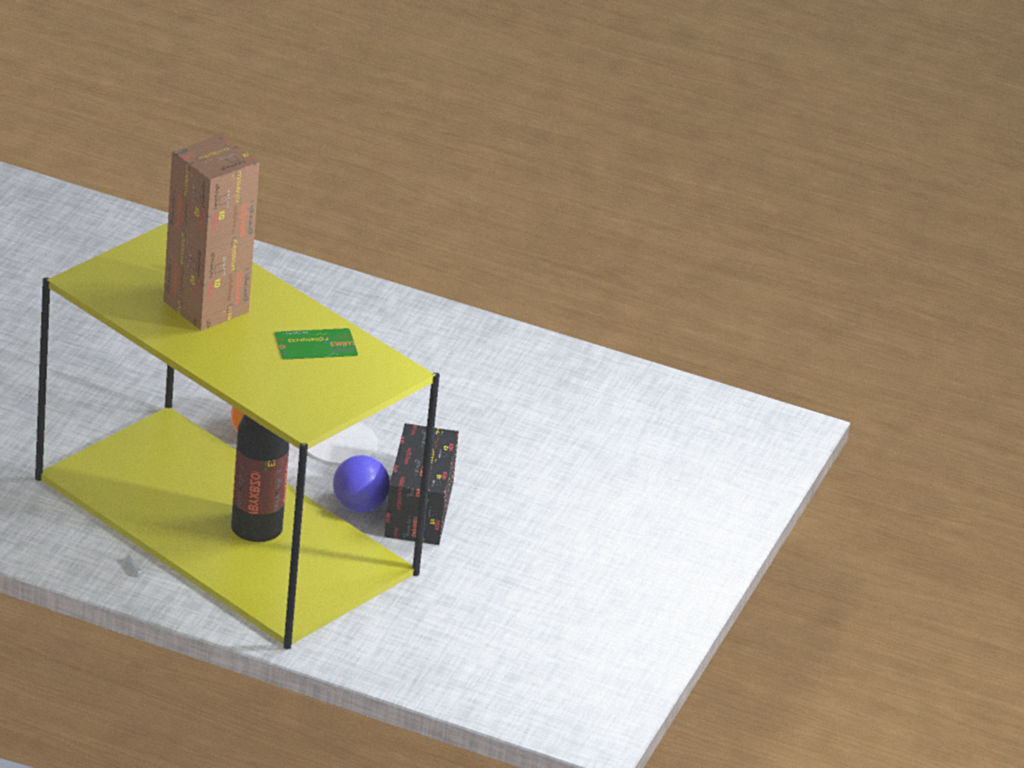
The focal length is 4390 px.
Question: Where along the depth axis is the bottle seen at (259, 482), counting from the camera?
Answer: 16.3 ft.

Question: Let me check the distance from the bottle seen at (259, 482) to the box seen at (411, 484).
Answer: 0.6 ft.

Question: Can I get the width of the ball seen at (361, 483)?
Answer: 0.2 ft.

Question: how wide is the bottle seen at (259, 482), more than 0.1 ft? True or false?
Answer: True.

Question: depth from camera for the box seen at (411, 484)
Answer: 16.5 ft.

